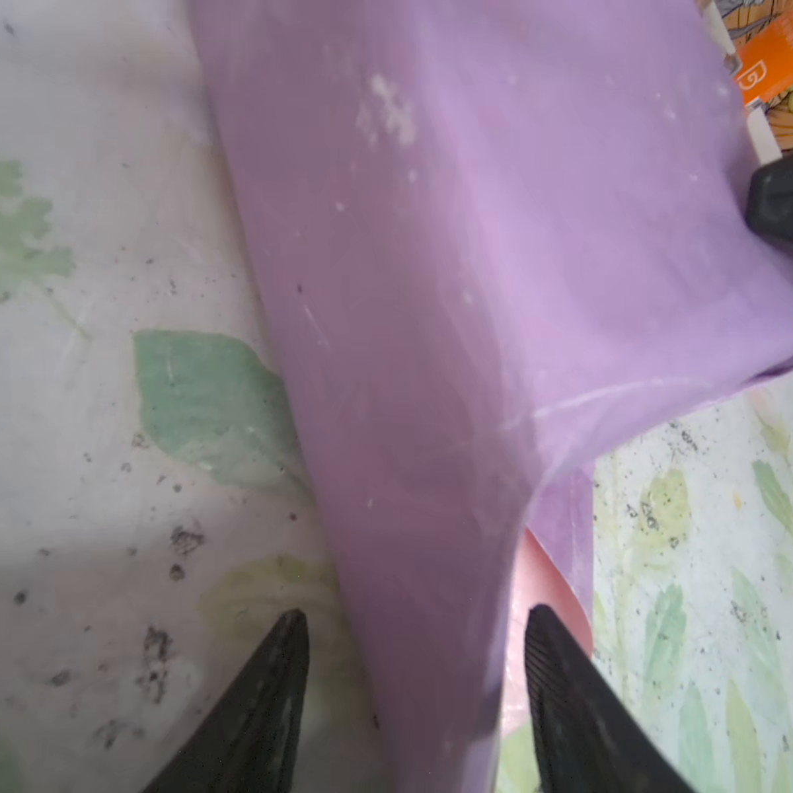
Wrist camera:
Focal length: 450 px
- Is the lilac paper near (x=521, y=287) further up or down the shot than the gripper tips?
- Up
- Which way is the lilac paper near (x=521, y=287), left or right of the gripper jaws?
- Right
